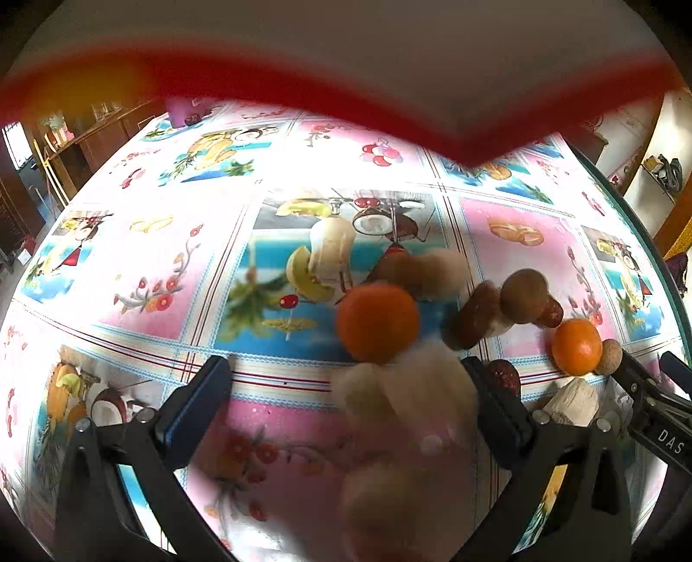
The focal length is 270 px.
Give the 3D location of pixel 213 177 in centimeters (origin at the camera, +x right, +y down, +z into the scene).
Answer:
(-11.7, -9.7, 20.5)

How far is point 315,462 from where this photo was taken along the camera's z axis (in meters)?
0.088

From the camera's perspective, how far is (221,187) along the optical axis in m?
0.194

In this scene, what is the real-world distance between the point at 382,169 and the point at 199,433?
8.48 inches

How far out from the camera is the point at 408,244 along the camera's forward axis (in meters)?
0.156

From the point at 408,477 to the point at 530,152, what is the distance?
0.402 meters

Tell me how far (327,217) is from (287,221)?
26 millimetres

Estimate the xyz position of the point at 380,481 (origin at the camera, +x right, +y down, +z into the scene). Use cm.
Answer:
(1.5, 7.8, 8.3)

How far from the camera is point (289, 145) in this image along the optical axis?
234 millimetres

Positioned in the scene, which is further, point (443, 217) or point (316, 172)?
point (316, 172)

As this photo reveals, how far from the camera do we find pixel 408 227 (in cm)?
16.5

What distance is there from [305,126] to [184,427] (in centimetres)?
30.3

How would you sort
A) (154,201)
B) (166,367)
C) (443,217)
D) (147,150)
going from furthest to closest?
(147,150), (154,201), (443,217), (166,367)

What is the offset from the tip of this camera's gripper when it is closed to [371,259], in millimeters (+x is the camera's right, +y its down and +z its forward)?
(16, -49, 18)

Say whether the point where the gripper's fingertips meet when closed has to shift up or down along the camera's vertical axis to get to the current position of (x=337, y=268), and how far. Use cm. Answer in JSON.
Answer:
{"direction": "up", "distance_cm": 4.4}

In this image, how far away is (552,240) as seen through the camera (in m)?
0.164

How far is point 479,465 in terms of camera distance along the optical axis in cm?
8.4

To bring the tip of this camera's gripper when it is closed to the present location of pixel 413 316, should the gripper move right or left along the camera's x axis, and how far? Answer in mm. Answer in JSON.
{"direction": "right", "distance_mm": 28}

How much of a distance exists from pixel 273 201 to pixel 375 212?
0.072m

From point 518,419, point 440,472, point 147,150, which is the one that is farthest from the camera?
point 147,150

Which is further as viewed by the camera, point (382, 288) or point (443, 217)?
point (443, 217)

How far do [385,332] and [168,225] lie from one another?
17.9cm

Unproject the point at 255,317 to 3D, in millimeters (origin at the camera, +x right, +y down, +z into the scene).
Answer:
(-44, 16, 127)

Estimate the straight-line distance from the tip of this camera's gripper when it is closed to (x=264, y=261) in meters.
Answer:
0.068

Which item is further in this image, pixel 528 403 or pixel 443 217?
pixel 443 217

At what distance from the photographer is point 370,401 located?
100 millimetres

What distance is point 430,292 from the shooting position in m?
0.124
